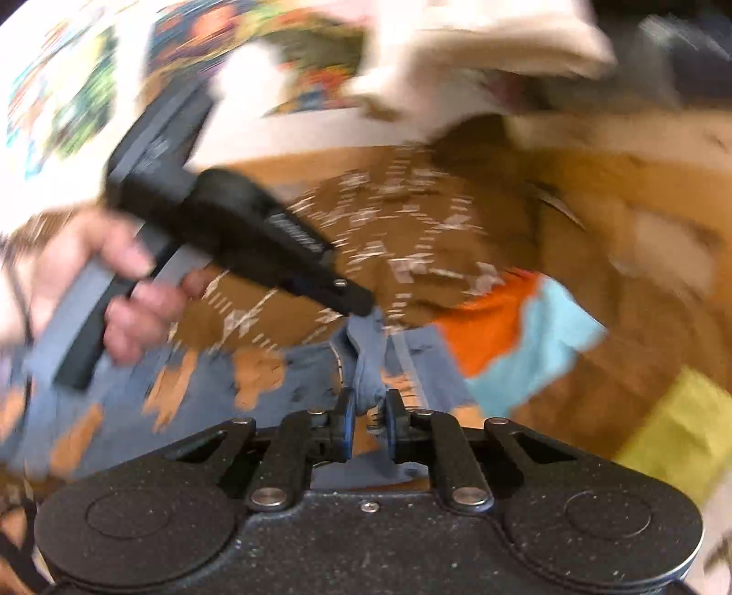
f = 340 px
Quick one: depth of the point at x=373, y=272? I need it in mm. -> Somewhere near 323 millimeters.
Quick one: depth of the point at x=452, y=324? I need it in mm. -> Somewhere near 258 millimeters.
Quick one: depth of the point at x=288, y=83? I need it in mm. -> Somewhere near 547 millimeters.
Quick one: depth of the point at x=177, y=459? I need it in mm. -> Somewhere near 65 millimeters.
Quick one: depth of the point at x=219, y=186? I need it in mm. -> Somewhere near 138 millimeters.
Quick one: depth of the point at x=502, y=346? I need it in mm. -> Somewhere near 221 millimeters.
